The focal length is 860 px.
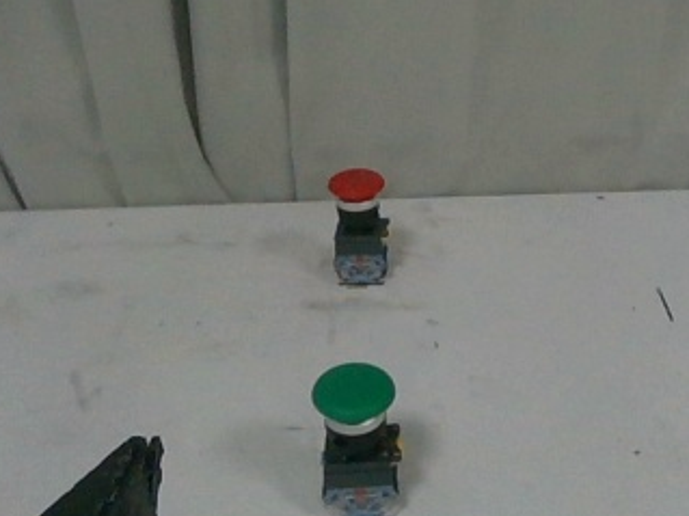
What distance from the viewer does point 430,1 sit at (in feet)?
1.963

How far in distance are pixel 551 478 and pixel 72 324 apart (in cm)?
33.5

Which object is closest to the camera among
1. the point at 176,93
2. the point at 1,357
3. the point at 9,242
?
the point at 1,357

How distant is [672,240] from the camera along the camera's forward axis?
2.064ft

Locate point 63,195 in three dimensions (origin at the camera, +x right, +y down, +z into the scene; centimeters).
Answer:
(-23.0, -5.2, 72.4)

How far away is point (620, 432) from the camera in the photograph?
1.526 ft

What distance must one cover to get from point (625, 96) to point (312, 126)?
0.788 ft

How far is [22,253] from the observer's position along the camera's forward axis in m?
0.677

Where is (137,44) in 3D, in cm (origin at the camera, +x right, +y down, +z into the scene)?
(-14.7, -15.3, 62.2)

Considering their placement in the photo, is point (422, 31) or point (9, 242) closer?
point (422, 31)

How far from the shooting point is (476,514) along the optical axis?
425 mm

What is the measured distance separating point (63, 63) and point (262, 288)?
8.81 inches

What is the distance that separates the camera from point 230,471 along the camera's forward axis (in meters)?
0.465

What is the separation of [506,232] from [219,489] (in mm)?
311

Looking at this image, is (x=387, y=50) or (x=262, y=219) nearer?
(x=387, y=50)

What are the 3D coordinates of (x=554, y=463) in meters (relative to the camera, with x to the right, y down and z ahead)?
(0.111, 0.109, 0.450)

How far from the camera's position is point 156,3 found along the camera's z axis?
60.2 cm

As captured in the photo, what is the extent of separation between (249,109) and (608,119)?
27.6 cm

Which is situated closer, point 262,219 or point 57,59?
point 57,59

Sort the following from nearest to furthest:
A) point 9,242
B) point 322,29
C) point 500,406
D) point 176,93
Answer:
1. point 500,406
2. point 322,29
3. point 176,93
4. point 9,242

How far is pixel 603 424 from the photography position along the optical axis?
0.473 metres

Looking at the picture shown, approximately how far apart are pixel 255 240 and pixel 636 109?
30.9 cm

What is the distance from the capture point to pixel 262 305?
0.594 meters
